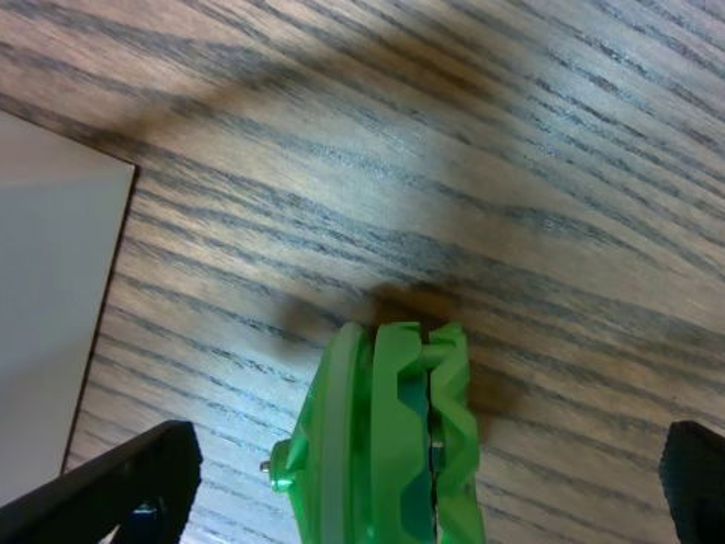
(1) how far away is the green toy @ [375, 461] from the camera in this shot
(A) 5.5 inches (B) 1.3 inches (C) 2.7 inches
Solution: C
